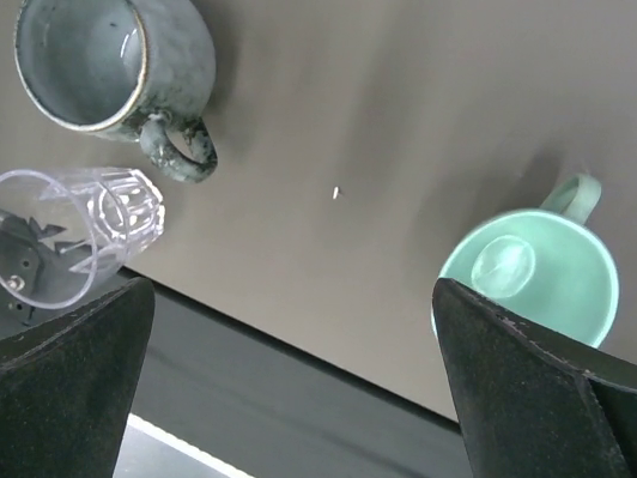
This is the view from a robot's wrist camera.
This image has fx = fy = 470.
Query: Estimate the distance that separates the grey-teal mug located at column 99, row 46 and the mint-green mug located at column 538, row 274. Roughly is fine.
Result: roughly 32 centimetres
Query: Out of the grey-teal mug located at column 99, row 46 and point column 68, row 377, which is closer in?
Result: Point column 68, row 377, it seems.
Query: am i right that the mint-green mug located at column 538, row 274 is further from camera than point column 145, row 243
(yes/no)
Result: no
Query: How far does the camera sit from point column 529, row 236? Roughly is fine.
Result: I'd estimate 28 centimetres.
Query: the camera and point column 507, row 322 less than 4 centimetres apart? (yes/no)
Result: no
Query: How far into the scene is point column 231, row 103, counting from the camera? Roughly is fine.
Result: Roughly 31 centimetres.
